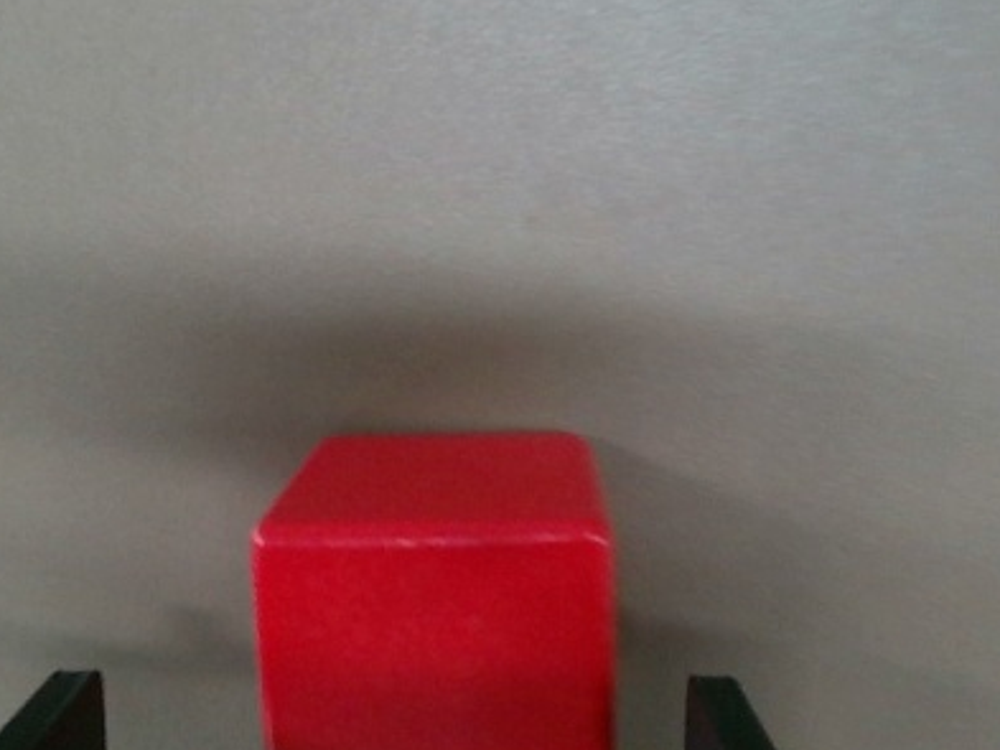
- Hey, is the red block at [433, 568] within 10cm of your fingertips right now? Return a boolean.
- true
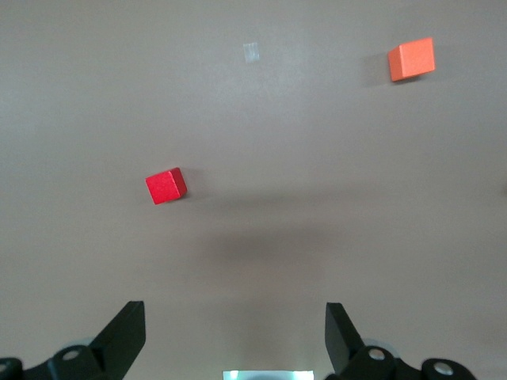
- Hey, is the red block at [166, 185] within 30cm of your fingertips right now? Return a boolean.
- false
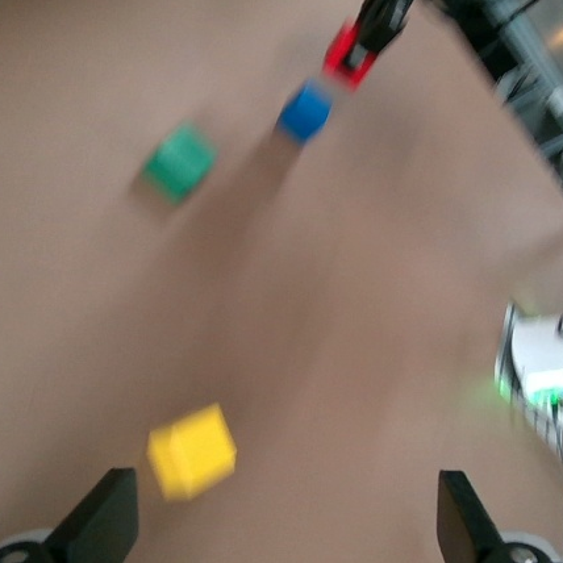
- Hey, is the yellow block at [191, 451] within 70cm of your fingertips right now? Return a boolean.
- true
